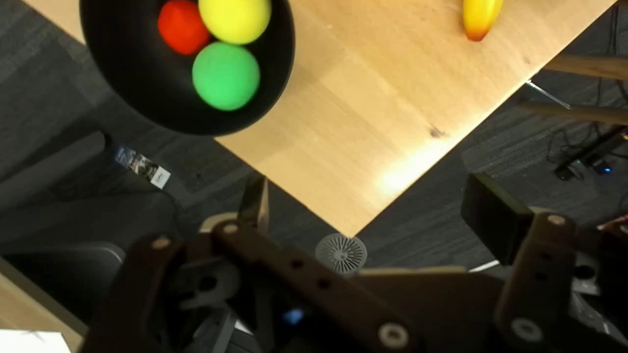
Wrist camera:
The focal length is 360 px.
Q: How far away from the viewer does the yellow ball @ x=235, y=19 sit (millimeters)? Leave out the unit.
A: 288
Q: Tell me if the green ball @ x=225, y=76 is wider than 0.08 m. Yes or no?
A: No.
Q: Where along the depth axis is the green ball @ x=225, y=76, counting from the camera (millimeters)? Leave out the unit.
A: 309
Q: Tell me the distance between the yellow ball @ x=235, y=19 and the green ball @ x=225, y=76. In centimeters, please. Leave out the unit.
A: 5
